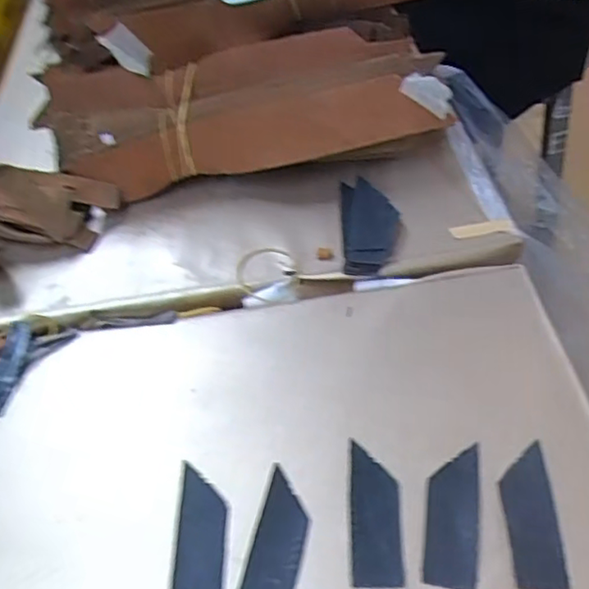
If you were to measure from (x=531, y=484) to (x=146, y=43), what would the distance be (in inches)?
13.80

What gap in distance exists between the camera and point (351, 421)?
30.8 centimetres

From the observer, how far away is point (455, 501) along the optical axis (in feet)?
0.916

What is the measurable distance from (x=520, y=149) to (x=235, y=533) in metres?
0.470

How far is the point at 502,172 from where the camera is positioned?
0.585 m

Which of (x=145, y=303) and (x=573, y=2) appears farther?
(x=573, y=2)

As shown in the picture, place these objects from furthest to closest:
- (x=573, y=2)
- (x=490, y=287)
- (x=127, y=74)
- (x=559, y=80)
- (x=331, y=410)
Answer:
(x=559, y=80), (x=573, y=2), (x=127, y=74), (x=490, y=287), (x=331, y=410)

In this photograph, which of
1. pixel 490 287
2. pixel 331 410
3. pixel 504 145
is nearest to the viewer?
pixel 331 410

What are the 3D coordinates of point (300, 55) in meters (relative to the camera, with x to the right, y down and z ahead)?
(0.004, -0.156, 0.405)

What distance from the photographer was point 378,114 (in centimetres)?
39.7

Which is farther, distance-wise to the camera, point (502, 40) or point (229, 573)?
point (502, 40)

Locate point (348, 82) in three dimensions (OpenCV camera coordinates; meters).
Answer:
(0.034, -0.134, 0.393)

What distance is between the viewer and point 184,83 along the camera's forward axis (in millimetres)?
416

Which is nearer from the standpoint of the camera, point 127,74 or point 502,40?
point 127,74

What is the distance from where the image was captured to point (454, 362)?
1.073ft

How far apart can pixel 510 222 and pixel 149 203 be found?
234 millimetres

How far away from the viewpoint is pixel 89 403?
0.328 m

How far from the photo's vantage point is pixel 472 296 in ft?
1.167

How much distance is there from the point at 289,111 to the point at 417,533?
0.259 meters

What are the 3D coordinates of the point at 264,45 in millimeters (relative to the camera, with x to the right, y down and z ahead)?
(-20, -165, 412)

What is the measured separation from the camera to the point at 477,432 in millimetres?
300

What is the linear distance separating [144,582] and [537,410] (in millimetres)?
198

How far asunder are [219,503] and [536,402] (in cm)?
16.1
